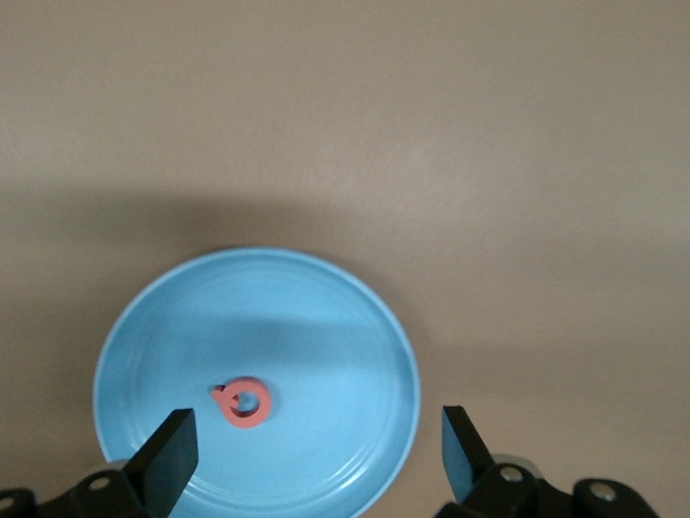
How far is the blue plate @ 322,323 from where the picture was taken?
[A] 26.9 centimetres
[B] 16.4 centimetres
A
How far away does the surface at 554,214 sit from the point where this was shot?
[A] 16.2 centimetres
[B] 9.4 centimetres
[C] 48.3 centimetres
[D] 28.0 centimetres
D
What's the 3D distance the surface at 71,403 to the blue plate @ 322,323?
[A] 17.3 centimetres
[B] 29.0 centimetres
A
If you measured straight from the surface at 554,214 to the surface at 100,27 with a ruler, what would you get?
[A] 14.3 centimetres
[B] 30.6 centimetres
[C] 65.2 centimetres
B
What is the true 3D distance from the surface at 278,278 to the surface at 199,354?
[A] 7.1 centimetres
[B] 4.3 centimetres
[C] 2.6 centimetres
A
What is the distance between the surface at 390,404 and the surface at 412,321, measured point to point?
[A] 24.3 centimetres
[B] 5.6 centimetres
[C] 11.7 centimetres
B
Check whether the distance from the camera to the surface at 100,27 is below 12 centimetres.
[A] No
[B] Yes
A
